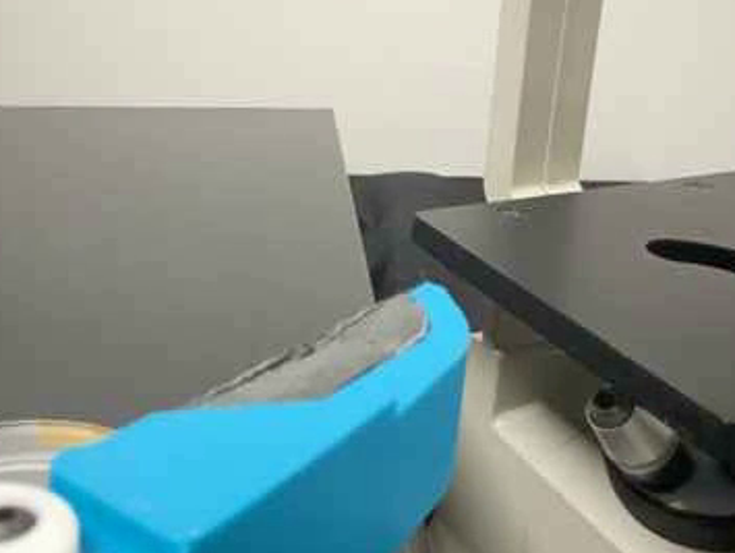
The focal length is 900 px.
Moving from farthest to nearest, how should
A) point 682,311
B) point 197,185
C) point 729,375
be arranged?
point 197,185
point 682,311
point 729,375

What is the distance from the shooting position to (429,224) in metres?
0.343

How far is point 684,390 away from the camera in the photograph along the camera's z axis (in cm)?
24.0

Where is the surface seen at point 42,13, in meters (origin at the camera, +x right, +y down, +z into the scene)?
(-0.362, -0.293, 0.973)

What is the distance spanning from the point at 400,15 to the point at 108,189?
0.642 metres

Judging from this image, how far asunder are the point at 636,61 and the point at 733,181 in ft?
2.144

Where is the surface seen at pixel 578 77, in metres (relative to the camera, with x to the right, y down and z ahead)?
(0.095, -0.090, 0.405)

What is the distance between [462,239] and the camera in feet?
1.081

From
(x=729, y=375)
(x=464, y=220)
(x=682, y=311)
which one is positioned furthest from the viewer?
(x=464, y=220)

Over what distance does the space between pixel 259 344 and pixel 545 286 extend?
95 mm

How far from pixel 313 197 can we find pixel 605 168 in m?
0.709

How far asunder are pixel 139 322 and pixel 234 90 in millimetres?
755

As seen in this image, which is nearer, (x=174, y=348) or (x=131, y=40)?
(x=174, y=348)

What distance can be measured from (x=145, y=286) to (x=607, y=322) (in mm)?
167

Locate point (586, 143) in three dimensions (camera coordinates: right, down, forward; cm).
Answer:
(25.7, -15.6, 106.1)

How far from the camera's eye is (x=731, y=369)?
0.252m

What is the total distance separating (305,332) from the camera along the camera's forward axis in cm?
30.9

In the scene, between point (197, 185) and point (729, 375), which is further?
point (197, 185)

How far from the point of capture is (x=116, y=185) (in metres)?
0.446

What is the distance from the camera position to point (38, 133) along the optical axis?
534 millimetres

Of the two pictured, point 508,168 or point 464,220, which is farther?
point 508,168

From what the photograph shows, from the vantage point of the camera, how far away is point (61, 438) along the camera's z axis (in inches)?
8.69

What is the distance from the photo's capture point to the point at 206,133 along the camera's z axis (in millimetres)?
547
